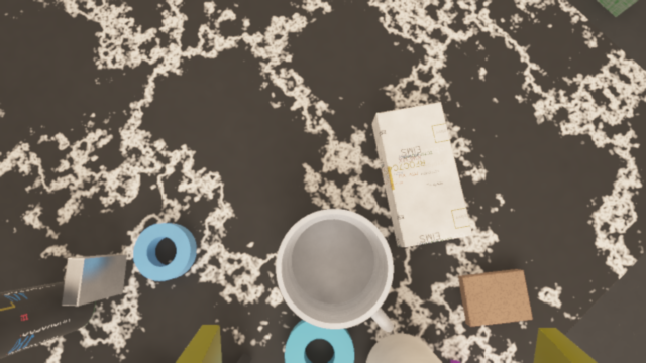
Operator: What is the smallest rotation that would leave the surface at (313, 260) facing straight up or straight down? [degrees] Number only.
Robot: 0
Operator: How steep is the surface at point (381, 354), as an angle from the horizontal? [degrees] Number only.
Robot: 90
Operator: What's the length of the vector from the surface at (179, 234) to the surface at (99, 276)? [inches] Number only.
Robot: 3.2
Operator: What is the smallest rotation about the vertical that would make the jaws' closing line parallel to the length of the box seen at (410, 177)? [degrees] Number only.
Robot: 79
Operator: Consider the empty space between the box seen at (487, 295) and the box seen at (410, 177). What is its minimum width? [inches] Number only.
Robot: 1.7
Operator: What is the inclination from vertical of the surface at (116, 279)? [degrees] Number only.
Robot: 0
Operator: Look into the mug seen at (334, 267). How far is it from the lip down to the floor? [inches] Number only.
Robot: 3.3
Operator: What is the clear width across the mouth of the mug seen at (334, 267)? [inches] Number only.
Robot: 3.6
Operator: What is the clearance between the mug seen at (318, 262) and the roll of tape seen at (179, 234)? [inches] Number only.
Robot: 4.0
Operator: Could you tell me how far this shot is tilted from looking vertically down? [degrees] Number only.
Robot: 9
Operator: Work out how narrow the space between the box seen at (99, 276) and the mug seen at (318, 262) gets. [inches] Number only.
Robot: 7.0
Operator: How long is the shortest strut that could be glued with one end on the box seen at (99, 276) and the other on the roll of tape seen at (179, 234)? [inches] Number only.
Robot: 0.6
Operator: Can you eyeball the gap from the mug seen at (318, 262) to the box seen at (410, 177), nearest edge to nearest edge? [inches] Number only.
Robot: 0.9
